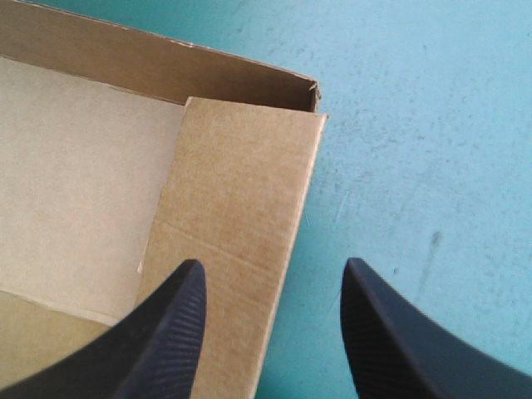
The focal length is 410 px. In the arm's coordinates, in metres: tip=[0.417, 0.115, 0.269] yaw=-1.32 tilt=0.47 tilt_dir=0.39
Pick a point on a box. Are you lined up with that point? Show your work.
Box: pixel (115, 193)
Spot straight below the gripper: (282, 248)
Gap right in the picture ≈ -0.129 m
Gap up in the picture ≈ 0.038 m
Picture right, in the arm's axes = (cos(yaw), sin(yaw)) = (cos(-1.32), sin(-1.32)) = (0.248, -0.969)
Picture up, in the arm's axes = (-sin(yaw), cos(yaw)) = (0.969, 0.248)
Move = gap right × picture right + gap up × picture up = -0.129 × (0.248, -0.969) + 0.038 × (0.969, 0.248) = (0.005, 0.134) m
New position = tip + move = (0.417, 0.115) + (0.005, 0.134) = (0.422, 0.249) m
Distance to move = √(0.005² + 0.134²) = 0.134 m
Lined up (within 0.02 m)? 0.134 ≥ 0.02, so no
